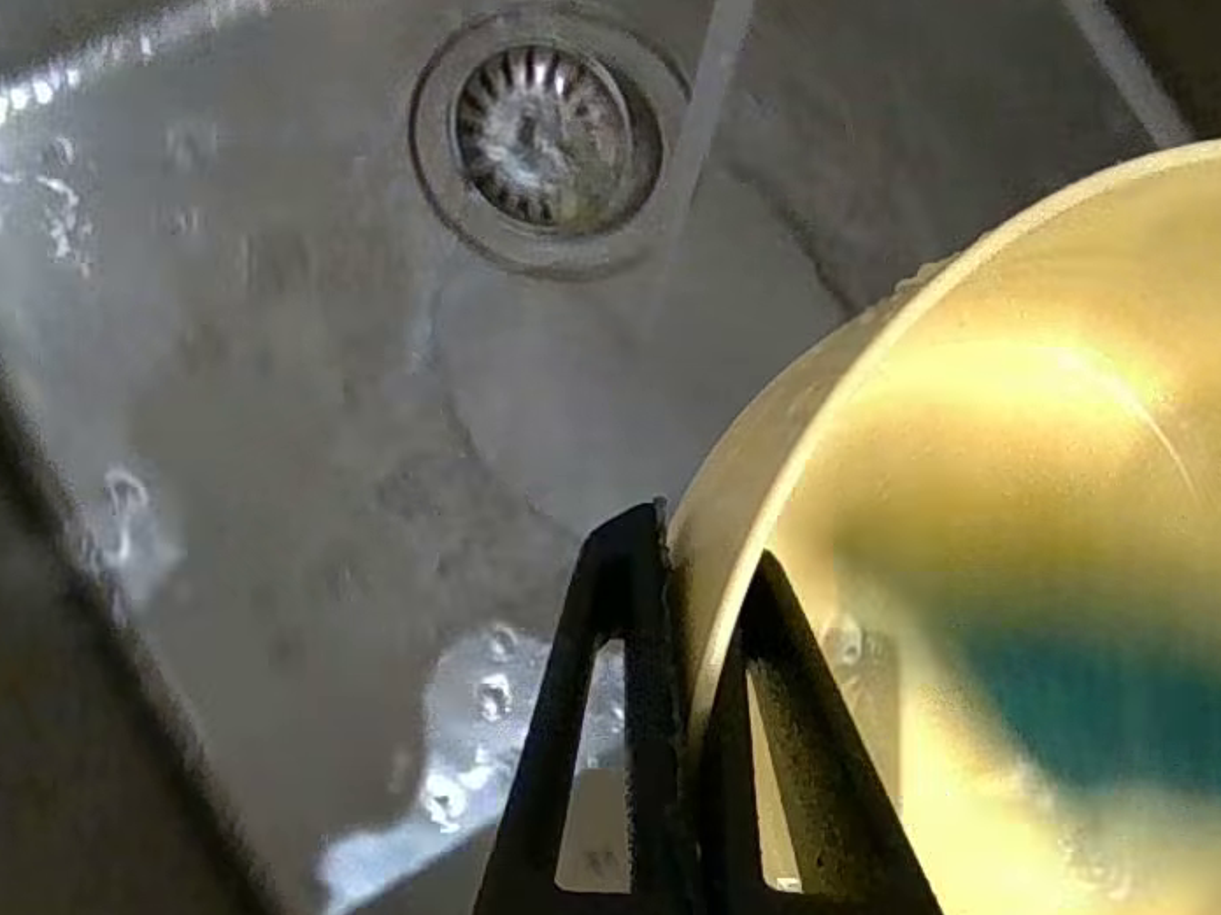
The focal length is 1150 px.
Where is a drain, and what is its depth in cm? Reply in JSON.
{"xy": [548, 100], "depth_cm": 44.7}
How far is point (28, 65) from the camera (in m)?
0.413
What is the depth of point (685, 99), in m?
0.453
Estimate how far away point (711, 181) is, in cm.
45.0
